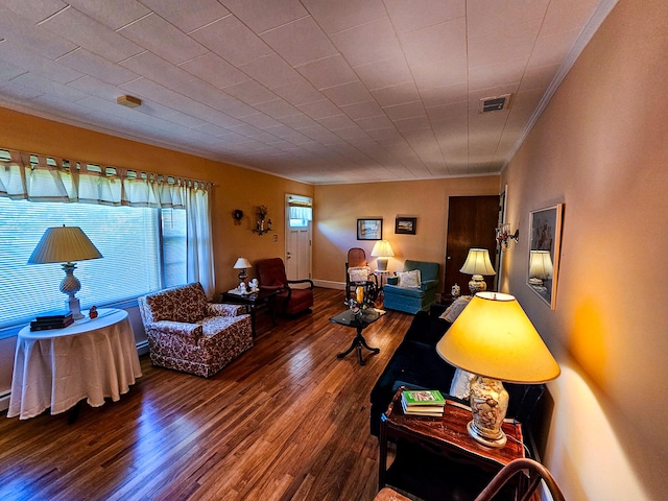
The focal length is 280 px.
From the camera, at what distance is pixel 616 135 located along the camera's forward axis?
1059 millimetres

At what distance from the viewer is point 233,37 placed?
4.87 ft

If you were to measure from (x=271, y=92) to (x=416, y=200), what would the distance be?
4.44 m

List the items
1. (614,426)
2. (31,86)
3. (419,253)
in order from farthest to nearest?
(419,253), (31,86), (614,426)

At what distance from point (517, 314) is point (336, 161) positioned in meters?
3.67

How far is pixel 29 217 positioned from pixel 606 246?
13.2 ft

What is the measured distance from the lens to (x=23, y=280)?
2.50 meters

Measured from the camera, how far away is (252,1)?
1.24 m

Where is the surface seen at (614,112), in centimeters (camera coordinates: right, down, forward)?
(108, -53, 109)

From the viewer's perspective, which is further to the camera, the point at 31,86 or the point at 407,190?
the point at 407,190

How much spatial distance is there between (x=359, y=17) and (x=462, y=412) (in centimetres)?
207

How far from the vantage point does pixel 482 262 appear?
3.28 meters

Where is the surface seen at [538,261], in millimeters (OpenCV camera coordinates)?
(1461, 78, 2020)

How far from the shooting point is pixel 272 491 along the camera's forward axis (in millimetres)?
1703

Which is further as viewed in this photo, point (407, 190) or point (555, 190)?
point (407, 190)

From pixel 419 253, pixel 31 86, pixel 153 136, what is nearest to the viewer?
pixel 31 86

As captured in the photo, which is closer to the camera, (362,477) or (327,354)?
(362,477)

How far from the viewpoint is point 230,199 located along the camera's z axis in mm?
4516

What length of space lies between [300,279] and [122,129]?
4.34 m

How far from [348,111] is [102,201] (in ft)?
8.72

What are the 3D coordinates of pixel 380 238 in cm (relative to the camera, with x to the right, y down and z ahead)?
(105, -27, 637)

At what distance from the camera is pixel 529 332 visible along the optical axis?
122 centimetres

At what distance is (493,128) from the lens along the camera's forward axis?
290 cm
